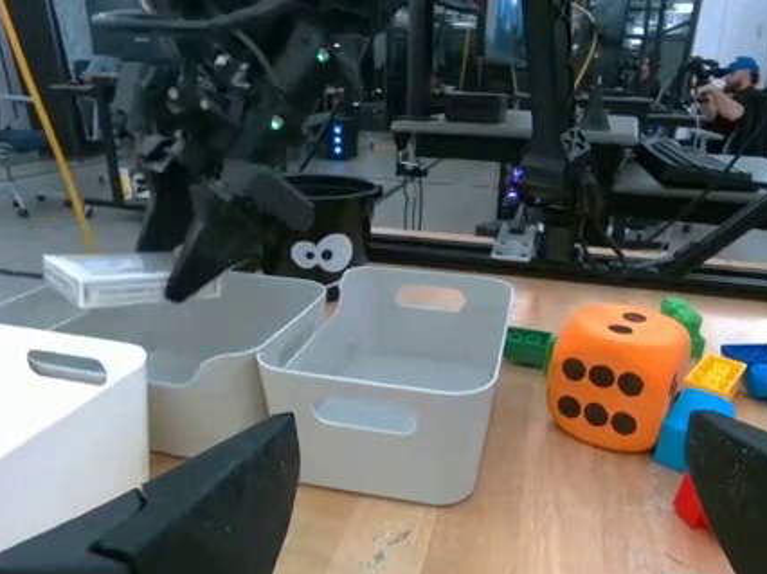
**Width of the orange die @ (620, 357) greater than 0.059 m?
(A) Yes
(B) No**
(A)

**how far away is the orange die @ (620, 357) from the camera in this shot
(A) 0.14 m
(B) 0.23 m
(C) 0.38 m**
(C)

**Using depth, how far is the orange die @ (620, 357) from the yellow block @ (715, 376)?
(A) 0.21 m
(B) 0.68 m
(C) 0.37 m
(D) 0.11 m**
(D)

**What's the camera depth reading for the yellow block @ (715, 376)?
(A) 0.21 m
(B) 0.10 m
(C) 0.44 m**
(C)

